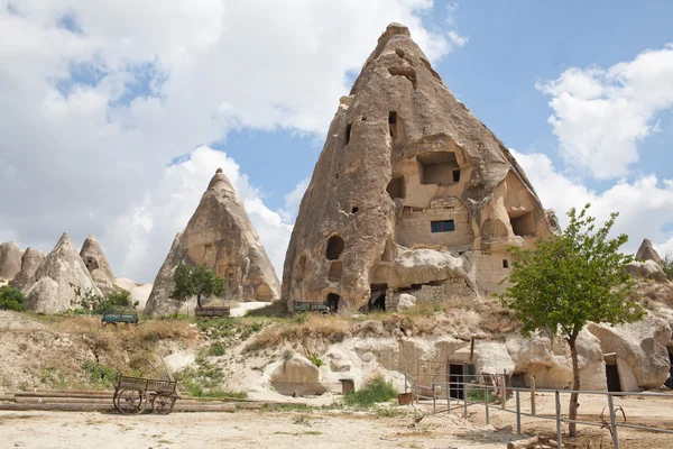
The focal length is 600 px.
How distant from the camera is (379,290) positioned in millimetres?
30797

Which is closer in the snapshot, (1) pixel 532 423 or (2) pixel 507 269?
(1) pixel 532 423

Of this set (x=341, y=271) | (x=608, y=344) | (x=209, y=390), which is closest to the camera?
(x=209, y=390)

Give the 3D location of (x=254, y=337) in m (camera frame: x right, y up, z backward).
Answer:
(-3.00, -4.10, -21.92)

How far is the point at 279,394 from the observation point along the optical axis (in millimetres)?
18406

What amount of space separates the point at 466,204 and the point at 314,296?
9.39m

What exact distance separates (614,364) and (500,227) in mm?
9667

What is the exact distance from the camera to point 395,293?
3006 centimetres

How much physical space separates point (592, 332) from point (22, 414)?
19.2 meters

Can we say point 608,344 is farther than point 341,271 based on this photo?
No

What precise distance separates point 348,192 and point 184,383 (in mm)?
15283

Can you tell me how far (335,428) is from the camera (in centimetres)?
1170

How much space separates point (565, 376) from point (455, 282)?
926 cm

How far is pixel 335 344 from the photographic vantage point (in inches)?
848

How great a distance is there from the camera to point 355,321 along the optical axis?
896 inches

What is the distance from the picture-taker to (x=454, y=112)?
3422 cm

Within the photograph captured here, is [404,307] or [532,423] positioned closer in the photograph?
[532,423]

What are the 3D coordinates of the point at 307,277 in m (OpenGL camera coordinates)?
(-1.45, -2.69, -30.45)

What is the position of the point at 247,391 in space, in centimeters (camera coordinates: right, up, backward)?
(-270, -505, -1827)

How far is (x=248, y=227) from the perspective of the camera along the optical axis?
45.7 meters

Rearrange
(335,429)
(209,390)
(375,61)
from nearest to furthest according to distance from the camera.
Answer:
(335,429) → (209,390) → (375,61)

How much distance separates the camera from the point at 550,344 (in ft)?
68.1

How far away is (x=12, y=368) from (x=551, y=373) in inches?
672
